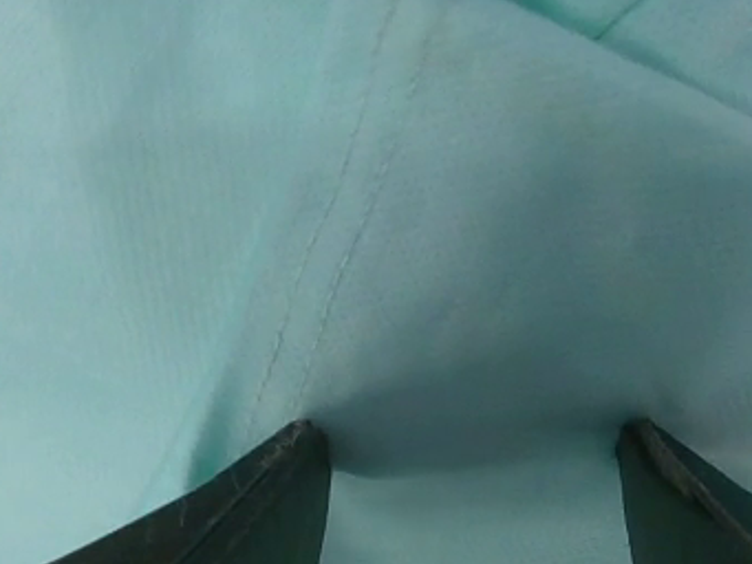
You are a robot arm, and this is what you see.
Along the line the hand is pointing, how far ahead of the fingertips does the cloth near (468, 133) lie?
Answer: 2.0 centimeters
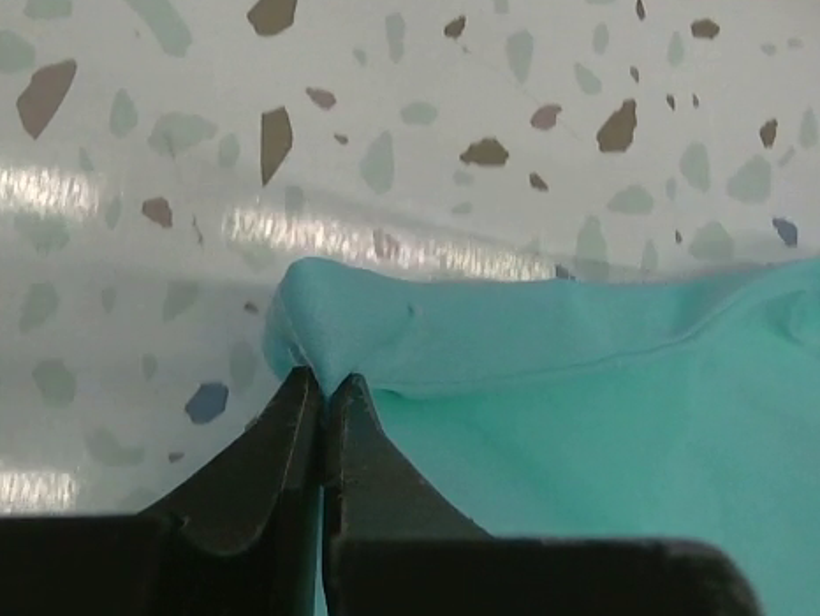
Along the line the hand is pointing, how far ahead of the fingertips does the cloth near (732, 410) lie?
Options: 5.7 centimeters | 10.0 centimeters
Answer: 5.7 centimeters
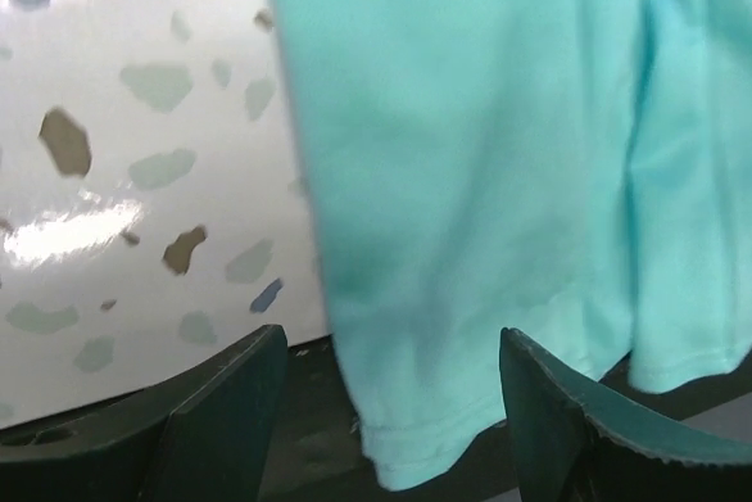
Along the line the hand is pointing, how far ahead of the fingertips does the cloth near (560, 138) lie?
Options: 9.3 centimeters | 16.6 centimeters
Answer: 9.3 centimeters
